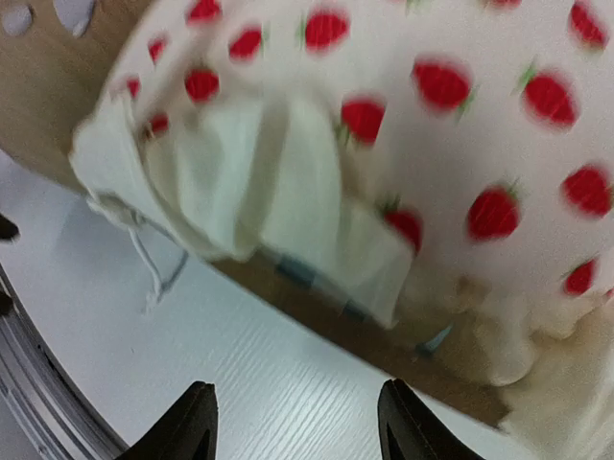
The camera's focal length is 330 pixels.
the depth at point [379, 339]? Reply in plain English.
Seen from the camera, point [379, 339] lies at a depth of 118 mm.
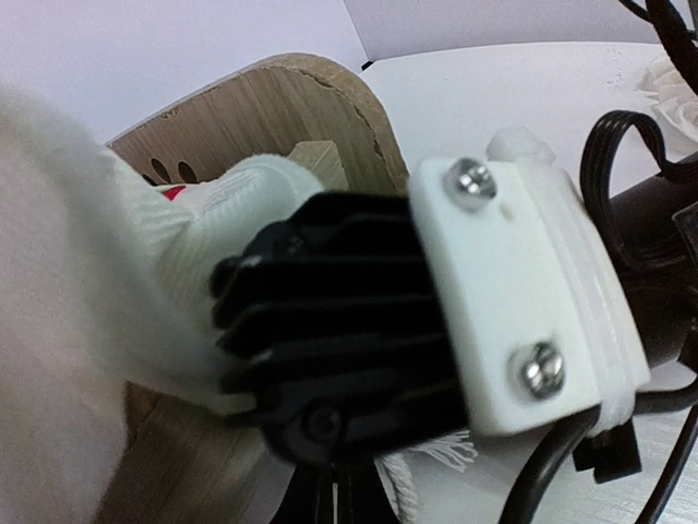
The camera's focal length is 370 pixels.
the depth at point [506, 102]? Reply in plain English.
Seen from the camera, point [506, 102] lies at a depth of 330 mm.
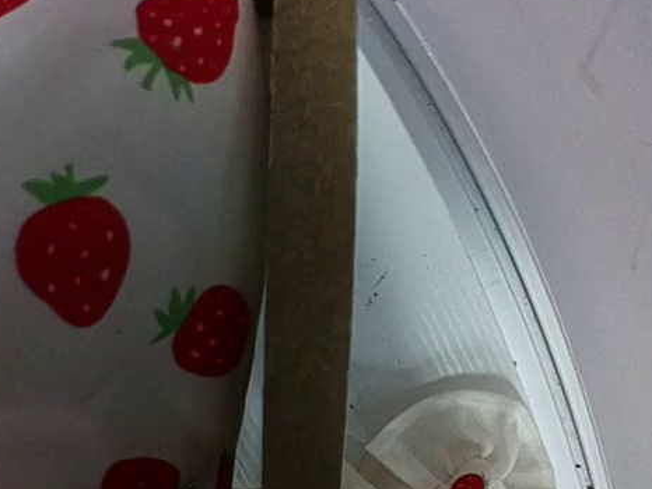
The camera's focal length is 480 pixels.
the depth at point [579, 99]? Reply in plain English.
Seen from the camera, point [579, 99] lies at a depth of 152 mm.
